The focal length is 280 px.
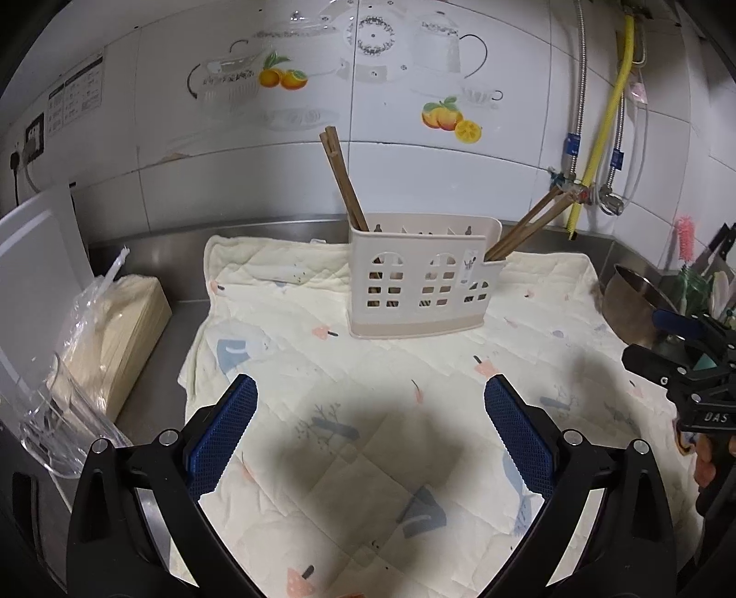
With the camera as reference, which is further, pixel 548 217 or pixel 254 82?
pixel 254 82

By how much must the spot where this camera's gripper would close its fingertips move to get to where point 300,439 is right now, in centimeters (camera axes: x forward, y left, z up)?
(10.1, 6.4, -9.5)

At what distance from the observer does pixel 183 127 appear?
0.275m

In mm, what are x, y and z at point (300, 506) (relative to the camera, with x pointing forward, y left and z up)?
(177, 57, -168)

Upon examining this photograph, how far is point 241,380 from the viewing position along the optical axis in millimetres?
98

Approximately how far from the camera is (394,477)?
207mm

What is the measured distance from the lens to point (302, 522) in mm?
165

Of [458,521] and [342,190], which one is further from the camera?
[342,190]

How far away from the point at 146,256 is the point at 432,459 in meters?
0.477

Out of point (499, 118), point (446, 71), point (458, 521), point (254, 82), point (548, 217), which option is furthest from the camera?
point (499, 118)

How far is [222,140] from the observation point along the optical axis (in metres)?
0.303

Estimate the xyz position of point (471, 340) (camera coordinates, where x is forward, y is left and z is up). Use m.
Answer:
(0.358, -0.134, -0.057)

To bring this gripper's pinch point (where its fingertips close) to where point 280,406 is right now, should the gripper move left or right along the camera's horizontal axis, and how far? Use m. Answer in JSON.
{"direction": "left", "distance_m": 0.089}

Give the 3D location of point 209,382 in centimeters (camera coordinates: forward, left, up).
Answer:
(26.1, 17.5, -9.2)

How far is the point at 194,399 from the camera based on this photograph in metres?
0.242

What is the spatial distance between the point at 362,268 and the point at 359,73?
0.263 meters

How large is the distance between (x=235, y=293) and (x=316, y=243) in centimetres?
13.5

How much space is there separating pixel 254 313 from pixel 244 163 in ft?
0.680

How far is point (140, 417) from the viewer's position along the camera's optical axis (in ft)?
0.716

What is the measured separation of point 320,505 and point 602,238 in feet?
2.346

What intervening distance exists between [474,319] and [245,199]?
1.198 feet

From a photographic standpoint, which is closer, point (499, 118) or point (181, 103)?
point (181, 103)

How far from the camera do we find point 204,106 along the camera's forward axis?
26.6 cm

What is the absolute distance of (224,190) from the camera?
345 mm

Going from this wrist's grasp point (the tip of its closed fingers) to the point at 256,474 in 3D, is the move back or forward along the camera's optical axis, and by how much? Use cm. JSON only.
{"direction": "forward", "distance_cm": 6.3}

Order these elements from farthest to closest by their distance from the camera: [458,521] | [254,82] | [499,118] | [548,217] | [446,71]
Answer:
1. [499,118]
2. [446,71]
3. [254,82]
4. [548,217]
5. [458,521]

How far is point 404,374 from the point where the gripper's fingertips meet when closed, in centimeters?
18.7
